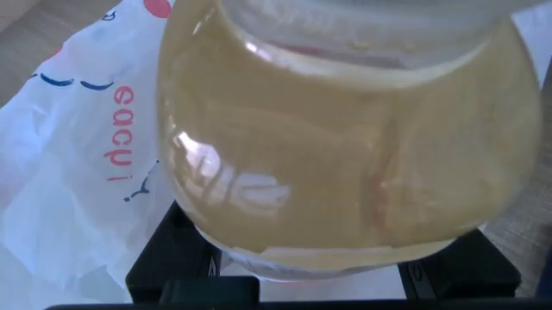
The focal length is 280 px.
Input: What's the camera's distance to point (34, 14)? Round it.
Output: 41cm
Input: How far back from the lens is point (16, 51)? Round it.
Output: 37cm
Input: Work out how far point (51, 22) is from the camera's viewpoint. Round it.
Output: 39cm
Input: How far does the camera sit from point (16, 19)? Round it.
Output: 40cm
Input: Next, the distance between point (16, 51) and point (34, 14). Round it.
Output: 8cm
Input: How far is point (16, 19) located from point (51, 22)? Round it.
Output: 6cm
